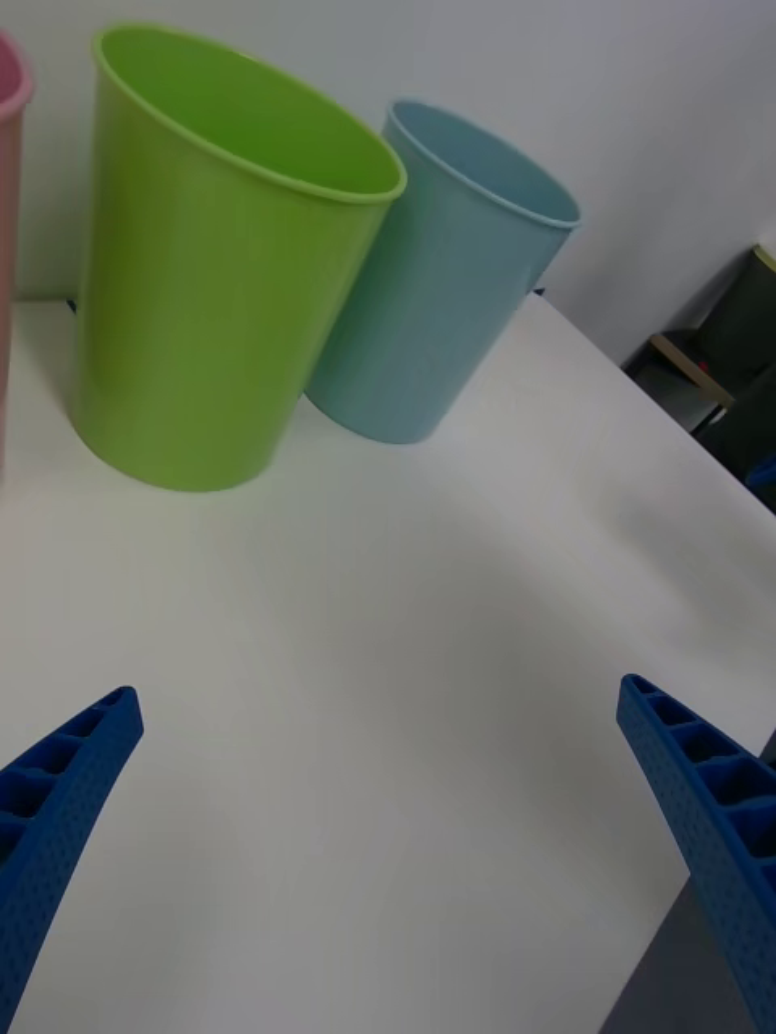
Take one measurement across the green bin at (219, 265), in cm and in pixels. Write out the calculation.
True size ≈ 26.3 cm
Opposite edges: (86, 443), (273, 67)
Size in the image = sqrt((273 - 86)^2 + (443 - 67)^2) = 420 px
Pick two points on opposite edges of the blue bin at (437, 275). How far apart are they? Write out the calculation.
True size ≈ 26.4 cm
Opposite edges: (402, 443), (493, 135)
Size in the image = sqrt((493 - 402)^2 + (443 - 135)^2) = 321 px
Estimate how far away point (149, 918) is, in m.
0.277
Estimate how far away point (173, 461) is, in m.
0.416
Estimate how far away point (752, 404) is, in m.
0.983
